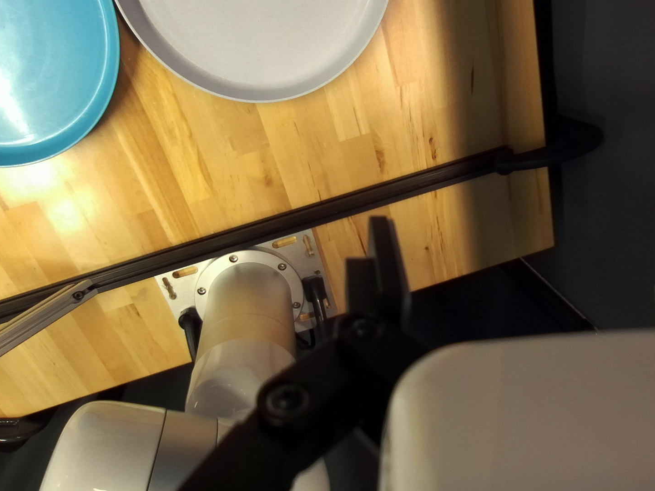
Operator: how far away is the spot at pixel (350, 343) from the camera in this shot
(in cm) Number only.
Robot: 9.9
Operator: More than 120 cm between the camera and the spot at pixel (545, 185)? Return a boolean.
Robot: False
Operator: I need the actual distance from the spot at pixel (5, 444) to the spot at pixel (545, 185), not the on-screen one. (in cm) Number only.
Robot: 74.2
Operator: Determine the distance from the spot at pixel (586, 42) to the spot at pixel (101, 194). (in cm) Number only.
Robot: 55.9
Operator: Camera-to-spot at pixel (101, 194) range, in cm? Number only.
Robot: 50.7
